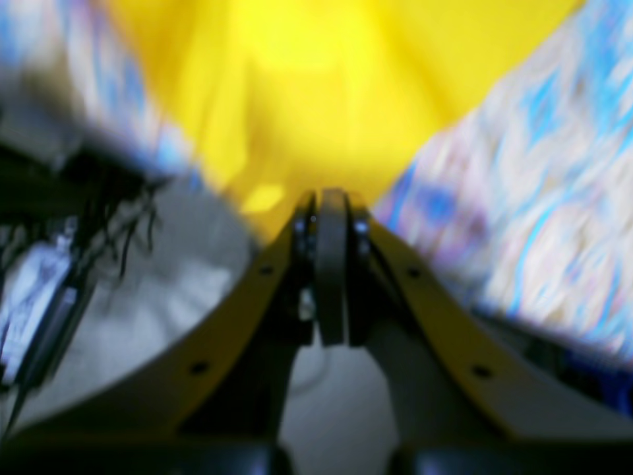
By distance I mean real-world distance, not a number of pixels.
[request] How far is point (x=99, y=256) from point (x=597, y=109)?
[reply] 84.0 cm
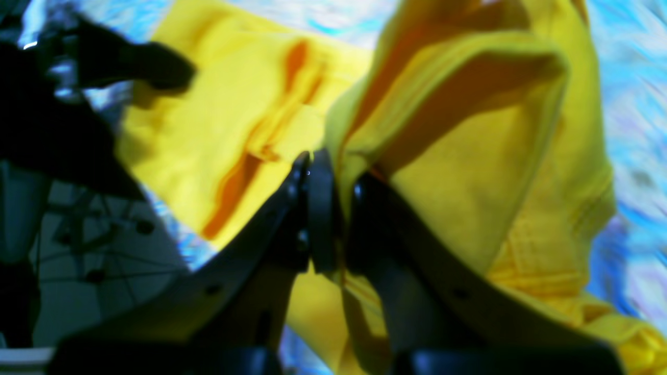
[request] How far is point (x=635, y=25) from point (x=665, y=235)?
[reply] 12.3 cm
